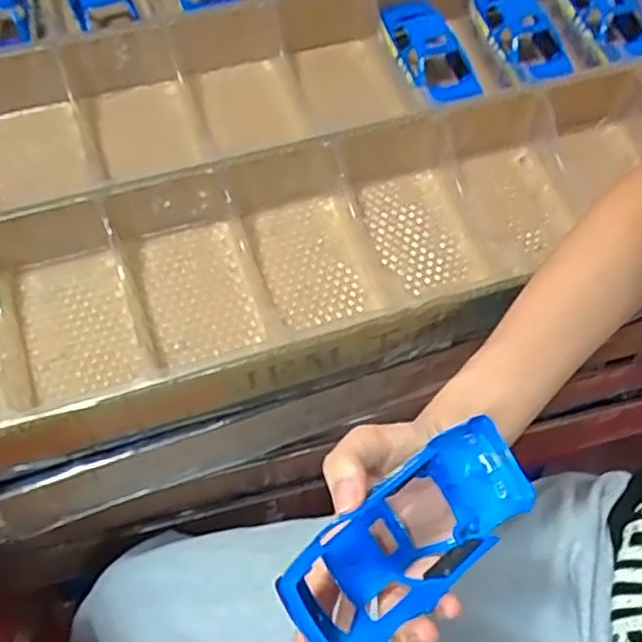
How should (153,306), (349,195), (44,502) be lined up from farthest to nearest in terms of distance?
(349,195)
(153,306)
(44,502)

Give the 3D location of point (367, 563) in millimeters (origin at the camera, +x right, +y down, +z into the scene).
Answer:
(21, 110, 297)

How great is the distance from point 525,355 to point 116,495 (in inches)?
11.00

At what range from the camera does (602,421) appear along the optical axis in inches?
24.26

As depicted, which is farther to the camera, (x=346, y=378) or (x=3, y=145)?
(x=3, y=145)

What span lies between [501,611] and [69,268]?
370mm

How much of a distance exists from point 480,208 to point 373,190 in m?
0.082

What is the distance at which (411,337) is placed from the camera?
45.0 cm

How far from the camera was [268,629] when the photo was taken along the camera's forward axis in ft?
1.407

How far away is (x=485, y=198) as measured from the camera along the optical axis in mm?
540

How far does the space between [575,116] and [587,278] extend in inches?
8.69

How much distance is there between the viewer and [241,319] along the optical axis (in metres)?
0.481

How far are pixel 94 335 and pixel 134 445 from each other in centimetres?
8.5

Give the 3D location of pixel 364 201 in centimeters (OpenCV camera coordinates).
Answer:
(3.4, -8.5, 53.2)

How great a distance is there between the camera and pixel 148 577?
456 millimetres

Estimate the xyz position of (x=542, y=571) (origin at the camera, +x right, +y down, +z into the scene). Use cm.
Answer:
(14.3, 16.1, 41.2)

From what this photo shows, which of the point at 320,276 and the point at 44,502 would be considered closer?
the point at 44,502

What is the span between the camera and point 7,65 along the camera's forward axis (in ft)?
1.798

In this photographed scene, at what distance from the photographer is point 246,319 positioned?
48.1 centimetres

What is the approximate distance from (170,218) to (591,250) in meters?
0.284

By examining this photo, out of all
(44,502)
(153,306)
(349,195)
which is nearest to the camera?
(44,502)

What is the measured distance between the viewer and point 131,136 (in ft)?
1.923

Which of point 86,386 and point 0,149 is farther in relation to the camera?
point 0,149
